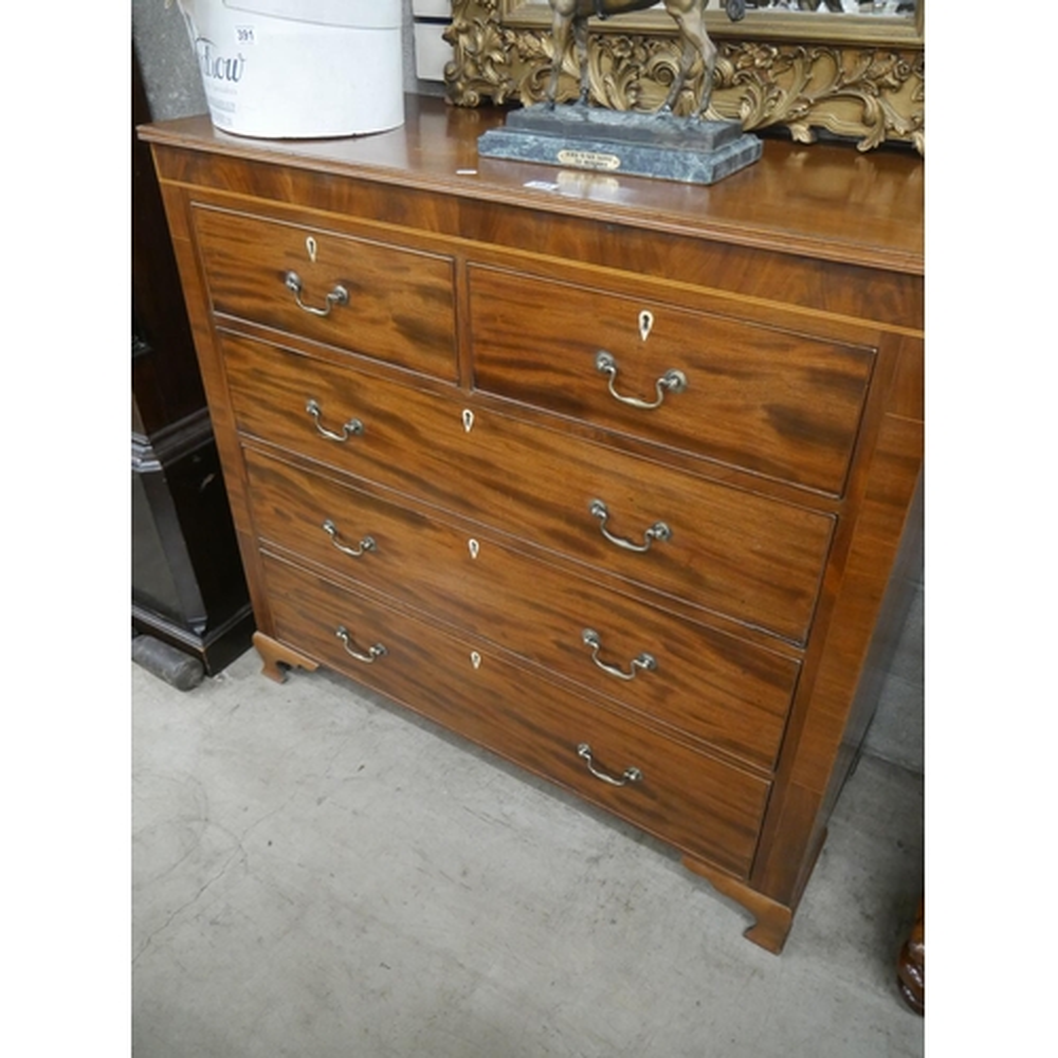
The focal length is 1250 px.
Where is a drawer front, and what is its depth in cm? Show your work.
Position in the image: (544, 485)
Opposite edges: (227, 371), (819, 582)
Size in the image = sqrt((819 - 227)**2 + (582 - 371)**2) = 628 px
Actual size ~ 86.9 cm
Distance from the camera = focal length * actual size / size in the image = 1250 * 86.9 / 628 = 173.0 cm
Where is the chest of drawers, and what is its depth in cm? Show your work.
Position in the image: (574, 455)
Opposite edges: (155, 125), (866, 703)
Size in the image = sqrt((866 - 155)**2 + (703 - 125)**2) = 916 px
Actual size ~ 125.2 cm
Distance from the camera = focal length * actual size / size in the image = 1250 * 125.2 / 916 = 170.9 cm
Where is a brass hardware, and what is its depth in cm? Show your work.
Position in the image: (661, 386)
Opposite edges: (595, 369), (680, 392)
Size in the image = sqrt((680 - 595)**2 + (392 - 369)**2) = 88 px
Actual size ~ 10.7 cm
Distance from the camera = focal length * actual size / size in the image = 1250 * 10.7 / 88 = 152.0 cm
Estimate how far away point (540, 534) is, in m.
1.782
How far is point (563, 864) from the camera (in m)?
2.087
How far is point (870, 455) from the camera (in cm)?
145.0
